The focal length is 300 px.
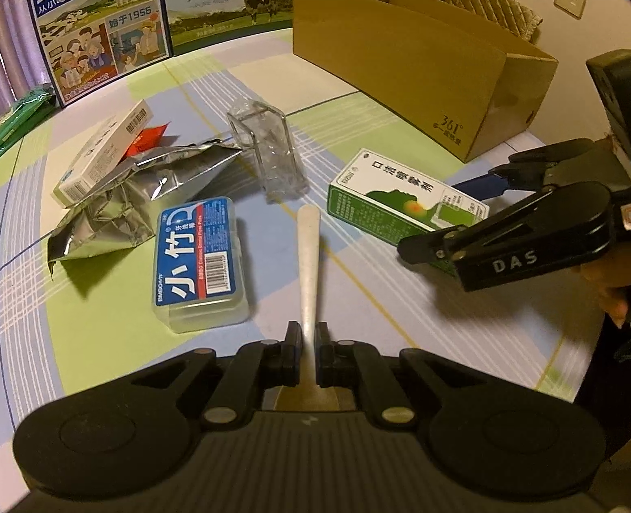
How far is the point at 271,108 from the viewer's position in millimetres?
212

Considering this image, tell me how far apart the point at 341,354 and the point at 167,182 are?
0.172m

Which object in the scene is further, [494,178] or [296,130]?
[296,130]

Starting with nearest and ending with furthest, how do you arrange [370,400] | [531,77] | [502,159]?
[370,400] < [531,77] < [502,159]

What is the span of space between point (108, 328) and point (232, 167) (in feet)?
0.562

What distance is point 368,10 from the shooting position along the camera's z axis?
25.5 centimetres

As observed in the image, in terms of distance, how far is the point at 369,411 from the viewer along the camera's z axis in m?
0.062

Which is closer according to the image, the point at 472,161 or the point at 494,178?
the point at 494,178

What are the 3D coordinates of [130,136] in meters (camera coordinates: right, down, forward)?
(-0.182, -0.118, 0.242)

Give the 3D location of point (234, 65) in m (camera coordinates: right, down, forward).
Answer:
(-0.124, -0.294, 0.389)

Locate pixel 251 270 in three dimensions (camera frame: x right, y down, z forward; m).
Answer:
(-0.044, 0.010, 0.204)

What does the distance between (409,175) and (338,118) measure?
0.145 metres

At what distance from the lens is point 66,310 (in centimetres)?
17.3

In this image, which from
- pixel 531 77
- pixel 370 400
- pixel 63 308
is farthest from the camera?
pixel 531 77

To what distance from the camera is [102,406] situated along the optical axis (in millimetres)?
53

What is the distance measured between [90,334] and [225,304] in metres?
0.114

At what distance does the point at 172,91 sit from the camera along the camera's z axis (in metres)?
0.343

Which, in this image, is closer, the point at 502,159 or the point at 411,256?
the point at 411,256

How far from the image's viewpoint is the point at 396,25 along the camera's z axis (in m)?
0.242

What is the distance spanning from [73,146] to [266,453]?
42.0 cm

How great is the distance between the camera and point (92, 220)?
17.2 cm

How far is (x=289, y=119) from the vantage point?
308 millimetres

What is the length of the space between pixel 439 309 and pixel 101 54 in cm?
58.9
